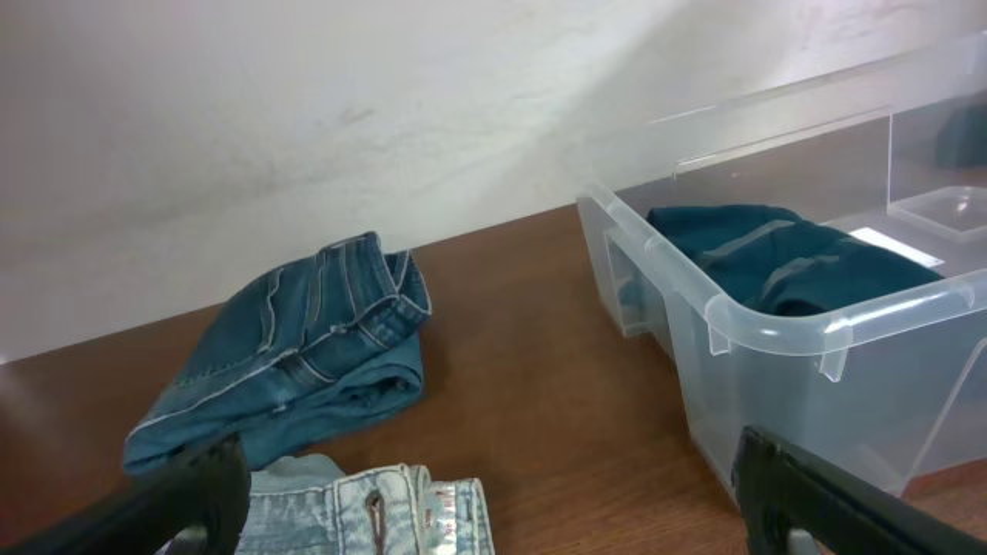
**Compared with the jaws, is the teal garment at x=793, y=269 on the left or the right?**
right

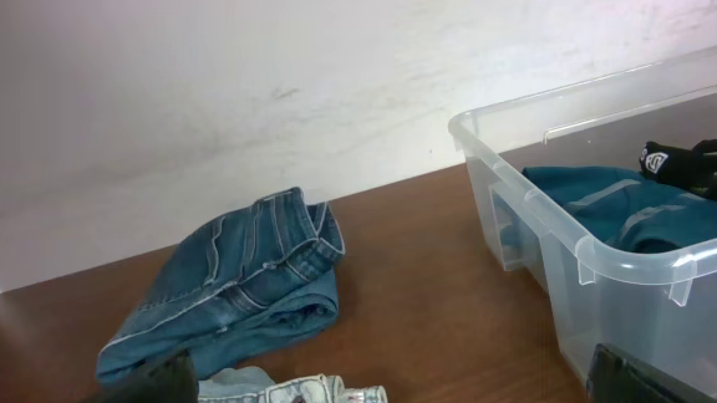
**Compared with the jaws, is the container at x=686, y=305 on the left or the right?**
right

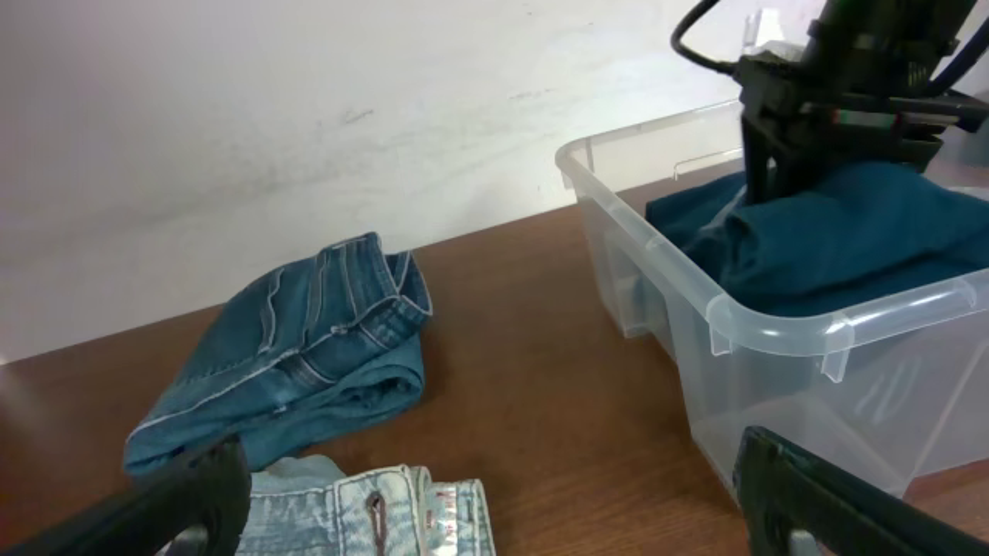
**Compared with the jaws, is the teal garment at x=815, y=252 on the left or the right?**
right

